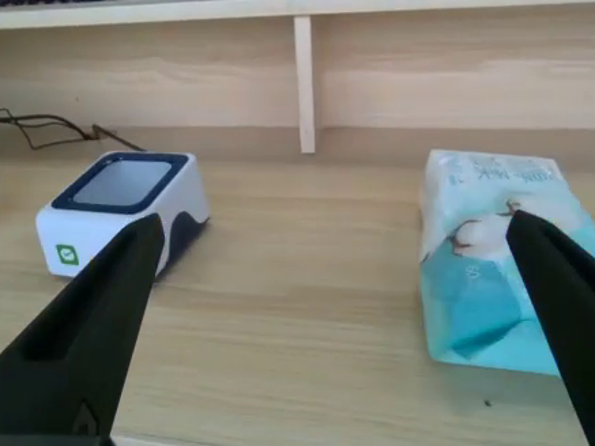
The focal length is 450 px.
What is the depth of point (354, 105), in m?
0.604
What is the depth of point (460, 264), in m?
0.251
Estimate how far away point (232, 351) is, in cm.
28.4
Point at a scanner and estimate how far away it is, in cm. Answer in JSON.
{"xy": [124, 211], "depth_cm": 32.8}
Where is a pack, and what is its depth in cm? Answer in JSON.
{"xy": [479, 284], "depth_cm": 23.6}
